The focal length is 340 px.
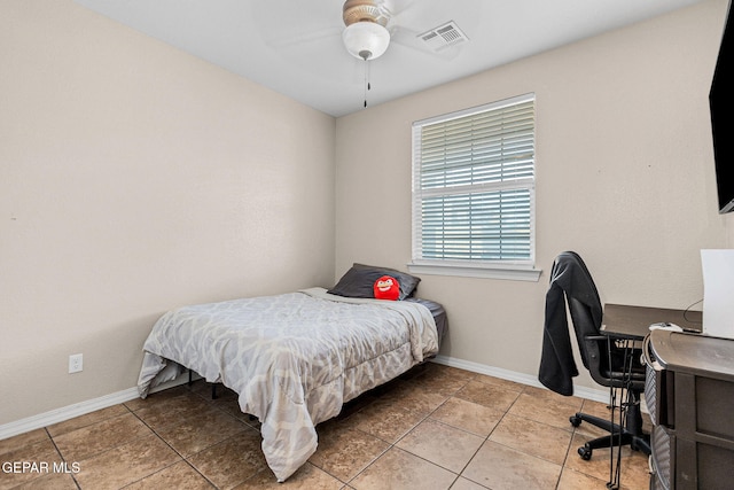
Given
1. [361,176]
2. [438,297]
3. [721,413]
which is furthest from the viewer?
[361,176]

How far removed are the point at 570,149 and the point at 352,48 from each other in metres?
1.72

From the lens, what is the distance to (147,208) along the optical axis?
8.21 ft

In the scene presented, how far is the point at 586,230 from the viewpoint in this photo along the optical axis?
8.12ft

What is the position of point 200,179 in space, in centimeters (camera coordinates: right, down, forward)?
(-137, -54, 282)

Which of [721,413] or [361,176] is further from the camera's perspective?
[361,176]

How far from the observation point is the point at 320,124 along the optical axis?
3.89 metres

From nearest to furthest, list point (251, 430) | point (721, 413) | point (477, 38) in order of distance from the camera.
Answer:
1. point (721, 413)
2. point (251, 430)
3. point (477, 38)

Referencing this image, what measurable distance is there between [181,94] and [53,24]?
0.78 meters

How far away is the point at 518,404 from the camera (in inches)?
93.8

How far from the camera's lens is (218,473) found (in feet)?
5.42

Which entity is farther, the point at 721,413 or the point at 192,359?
the point at 192,359

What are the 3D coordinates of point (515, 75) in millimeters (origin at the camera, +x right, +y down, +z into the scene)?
(1201, -1372, 2781)

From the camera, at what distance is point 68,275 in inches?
85.0

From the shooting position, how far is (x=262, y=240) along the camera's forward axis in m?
3.27

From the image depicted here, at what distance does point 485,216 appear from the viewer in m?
2.99

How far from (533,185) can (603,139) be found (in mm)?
533

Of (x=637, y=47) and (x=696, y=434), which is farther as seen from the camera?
(x=637, y=47)

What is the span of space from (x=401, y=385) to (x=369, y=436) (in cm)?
80

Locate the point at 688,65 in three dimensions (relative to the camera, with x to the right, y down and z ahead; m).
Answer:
(1.99, -1.11, 2.12)

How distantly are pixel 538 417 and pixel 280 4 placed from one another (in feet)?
10.0

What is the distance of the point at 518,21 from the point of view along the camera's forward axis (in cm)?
227

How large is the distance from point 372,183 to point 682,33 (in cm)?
255
